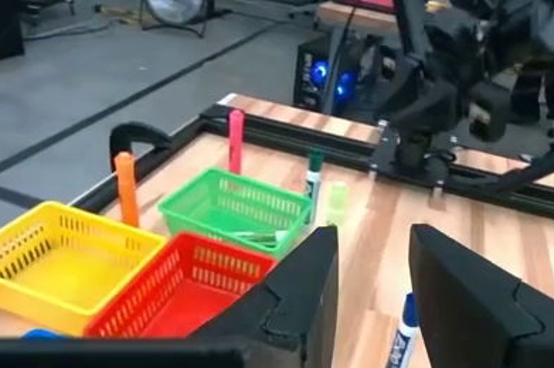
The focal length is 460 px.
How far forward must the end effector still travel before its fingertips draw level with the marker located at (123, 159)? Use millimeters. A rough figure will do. 356 millimeters
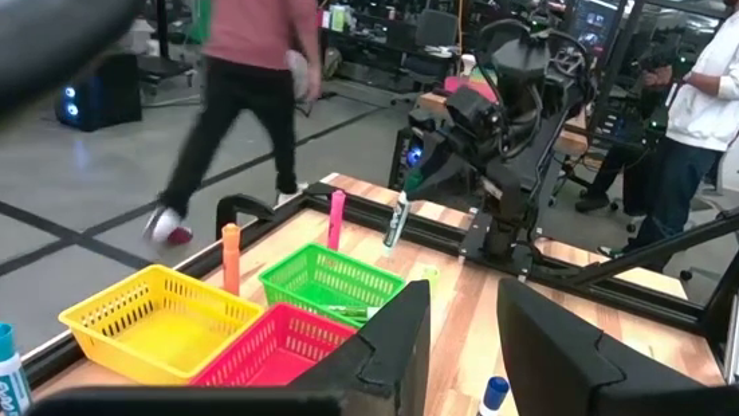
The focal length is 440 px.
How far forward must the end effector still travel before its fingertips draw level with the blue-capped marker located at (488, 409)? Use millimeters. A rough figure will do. 192 millimeters
